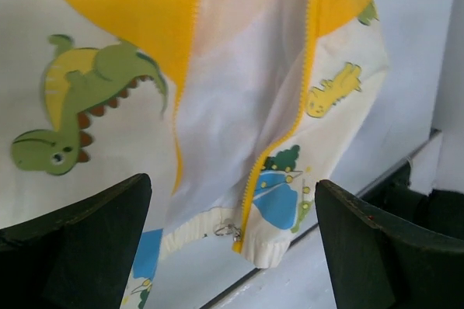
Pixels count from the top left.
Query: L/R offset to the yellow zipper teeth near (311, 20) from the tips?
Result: 48 mm right
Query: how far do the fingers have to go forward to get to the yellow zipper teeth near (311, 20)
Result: 102 mm
